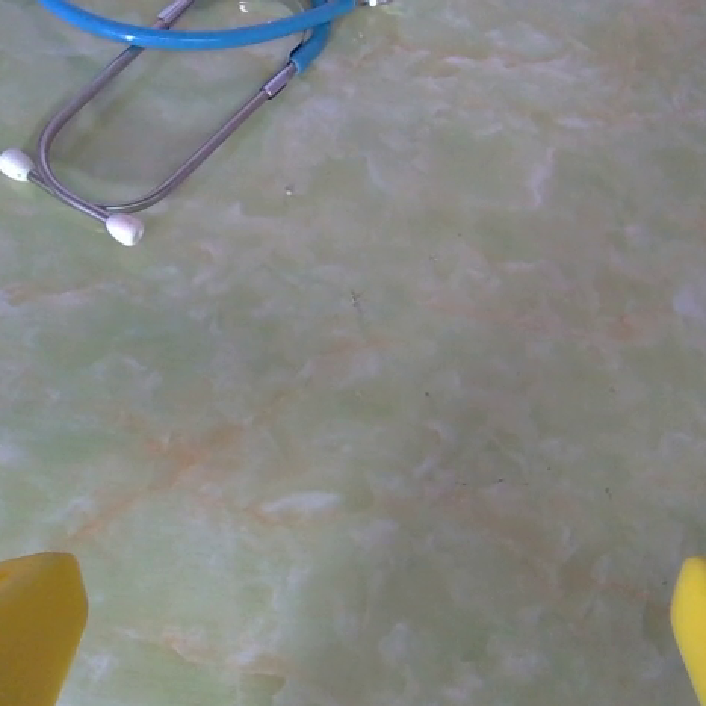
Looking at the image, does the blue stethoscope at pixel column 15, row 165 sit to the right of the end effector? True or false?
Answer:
false
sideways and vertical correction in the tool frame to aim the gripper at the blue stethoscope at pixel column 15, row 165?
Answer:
The gripper should go 14.8 centimeters to the left and 2.6 centimeters up.
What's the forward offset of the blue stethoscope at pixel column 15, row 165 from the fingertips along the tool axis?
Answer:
Still 17.6 centimeters.
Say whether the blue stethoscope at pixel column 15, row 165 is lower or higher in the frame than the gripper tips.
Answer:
In the frame, the blue stethoscope at pixel column 15, row 165 appears higher than the gripper tips.
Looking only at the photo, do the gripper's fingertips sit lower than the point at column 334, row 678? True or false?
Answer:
False.
